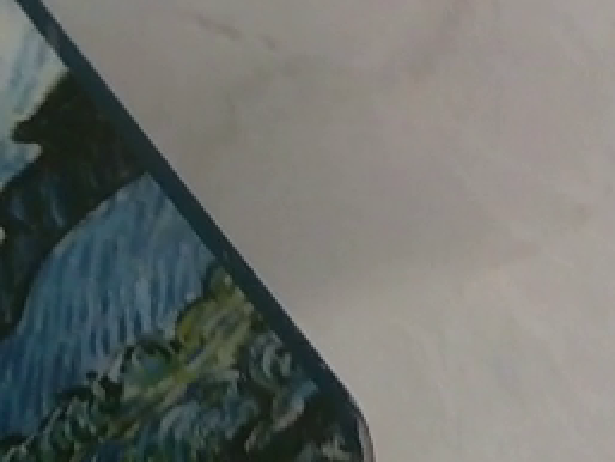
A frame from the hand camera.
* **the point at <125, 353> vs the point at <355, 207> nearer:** the point at <125, 353>
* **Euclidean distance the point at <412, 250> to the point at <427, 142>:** 24 mm
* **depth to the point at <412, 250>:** 196 mm
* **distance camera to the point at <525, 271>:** 200 mm
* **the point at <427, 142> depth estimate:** 201 mm
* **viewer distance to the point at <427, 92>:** 203 mm
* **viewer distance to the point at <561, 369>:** 198 mm
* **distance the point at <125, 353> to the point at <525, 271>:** 115 mm
